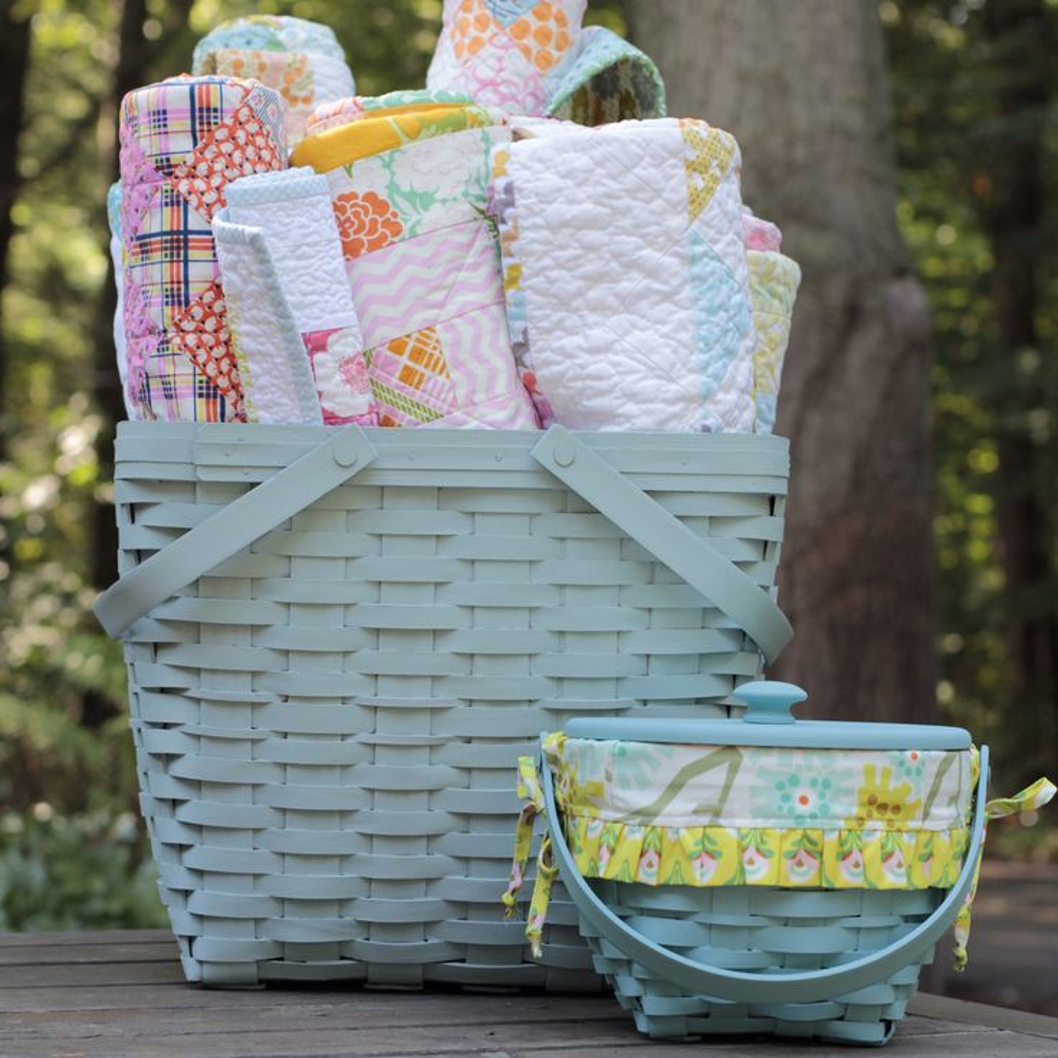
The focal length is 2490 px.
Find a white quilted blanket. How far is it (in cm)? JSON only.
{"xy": [628, 276], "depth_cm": 151.7}
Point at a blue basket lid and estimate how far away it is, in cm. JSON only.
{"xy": [769, 726], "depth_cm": 135.1}
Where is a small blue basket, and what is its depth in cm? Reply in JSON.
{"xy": [761, 930], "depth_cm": 134.5}
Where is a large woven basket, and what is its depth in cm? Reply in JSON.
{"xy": [407, 664], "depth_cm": 148.7}
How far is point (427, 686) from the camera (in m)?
1.49
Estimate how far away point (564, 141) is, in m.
1.51
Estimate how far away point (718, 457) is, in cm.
150.7
